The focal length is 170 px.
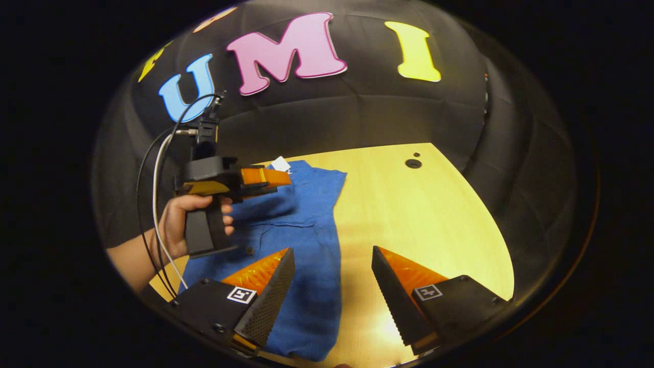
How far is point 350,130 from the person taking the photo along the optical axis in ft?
1.844

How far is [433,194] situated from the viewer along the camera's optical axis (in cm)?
36.0

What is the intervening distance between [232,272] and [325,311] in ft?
0.762

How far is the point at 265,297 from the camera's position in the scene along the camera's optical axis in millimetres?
68

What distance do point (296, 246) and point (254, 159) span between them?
1.671 feet

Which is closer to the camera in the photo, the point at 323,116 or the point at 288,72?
the point at 288,72

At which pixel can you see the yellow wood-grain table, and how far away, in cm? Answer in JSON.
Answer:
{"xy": [434, 214], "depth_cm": 31.4}

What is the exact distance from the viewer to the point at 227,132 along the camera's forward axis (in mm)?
543

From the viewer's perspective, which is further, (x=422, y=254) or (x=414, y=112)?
(x=414, y=112)

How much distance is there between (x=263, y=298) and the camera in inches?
2.61

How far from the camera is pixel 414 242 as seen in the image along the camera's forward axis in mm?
277

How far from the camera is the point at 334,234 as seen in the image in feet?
1.081

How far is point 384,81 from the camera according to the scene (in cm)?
40.2

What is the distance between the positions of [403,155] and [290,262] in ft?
1.786

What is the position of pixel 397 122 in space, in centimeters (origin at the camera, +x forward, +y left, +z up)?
(52.3, -25.7, 27.3)

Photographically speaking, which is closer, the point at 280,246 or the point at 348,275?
the point at 348,275

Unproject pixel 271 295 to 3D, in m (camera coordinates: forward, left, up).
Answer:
(0.076, 0.035, -0.075)

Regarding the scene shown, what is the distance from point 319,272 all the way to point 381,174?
34.6 cm
